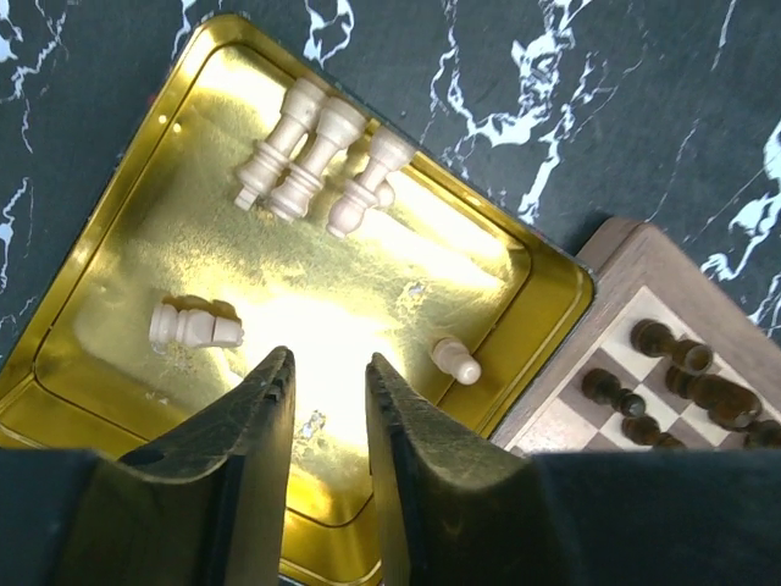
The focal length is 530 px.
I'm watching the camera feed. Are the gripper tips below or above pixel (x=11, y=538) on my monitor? Above.
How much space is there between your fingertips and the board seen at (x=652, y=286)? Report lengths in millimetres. 167 millimetres.
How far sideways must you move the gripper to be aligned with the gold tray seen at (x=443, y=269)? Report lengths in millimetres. Right by 51 millimetres.
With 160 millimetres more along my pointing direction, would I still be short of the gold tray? No.
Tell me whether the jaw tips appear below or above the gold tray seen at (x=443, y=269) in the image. Below.
